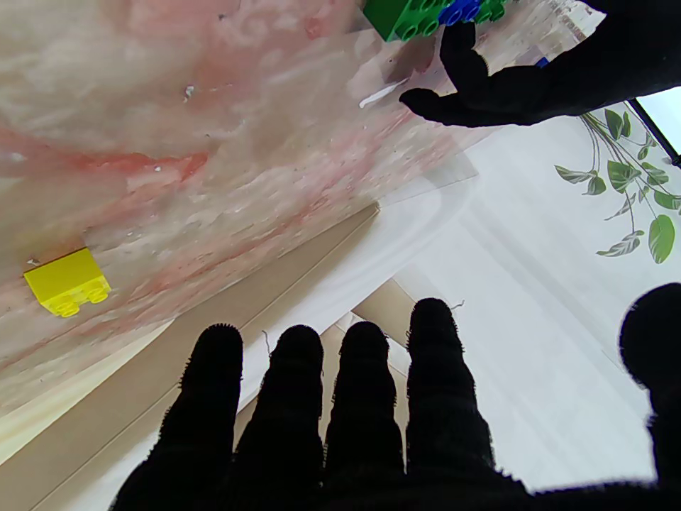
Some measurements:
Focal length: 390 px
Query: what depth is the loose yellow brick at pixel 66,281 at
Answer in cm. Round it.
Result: ~22 centimeters
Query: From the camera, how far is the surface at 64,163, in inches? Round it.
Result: ~6 inches
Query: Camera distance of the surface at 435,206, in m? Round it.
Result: ~0.70 meters
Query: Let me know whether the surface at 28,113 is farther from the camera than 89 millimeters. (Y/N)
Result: Y
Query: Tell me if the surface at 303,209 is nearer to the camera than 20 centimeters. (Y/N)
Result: N
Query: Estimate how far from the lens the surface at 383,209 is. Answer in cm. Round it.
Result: ~67 centimeters
